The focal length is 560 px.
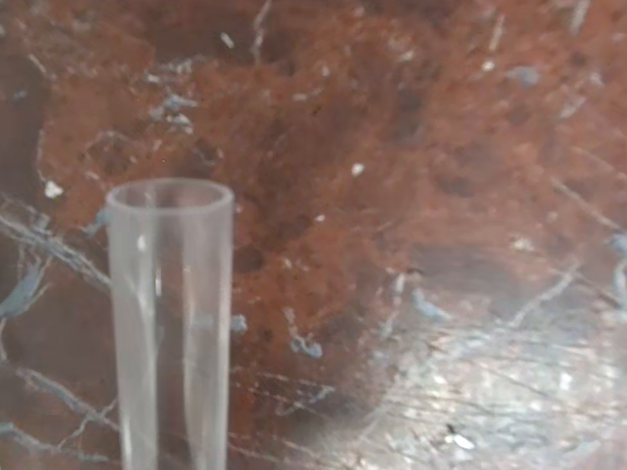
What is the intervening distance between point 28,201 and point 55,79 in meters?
0.019

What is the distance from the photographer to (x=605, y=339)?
101 mm

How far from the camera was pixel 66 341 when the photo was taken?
0.304 ft

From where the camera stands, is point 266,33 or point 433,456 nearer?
point 266,33

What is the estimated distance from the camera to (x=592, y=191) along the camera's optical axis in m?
0.094

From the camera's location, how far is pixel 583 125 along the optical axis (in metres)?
0.092

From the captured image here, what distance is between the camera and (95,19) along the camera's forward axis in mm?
80

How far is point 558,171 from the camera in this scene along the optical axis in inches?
3.66

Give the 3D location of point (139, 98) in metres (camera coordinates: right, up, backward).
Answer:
(-0.027, 0.020, -0.084)

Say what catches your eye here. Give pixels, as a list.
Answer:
- clear test tube (168, 329)

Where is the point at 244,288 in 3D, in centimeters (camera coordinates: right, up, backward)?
(-1.2, -0.8, -9.3)

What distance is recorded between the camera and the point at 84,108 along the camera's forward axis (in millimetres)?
83

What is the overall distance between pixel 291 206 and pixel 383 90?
2.1 cm

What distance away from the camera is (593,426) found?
10.5cm

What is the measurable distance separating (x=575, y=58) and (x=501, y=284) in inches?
1.24
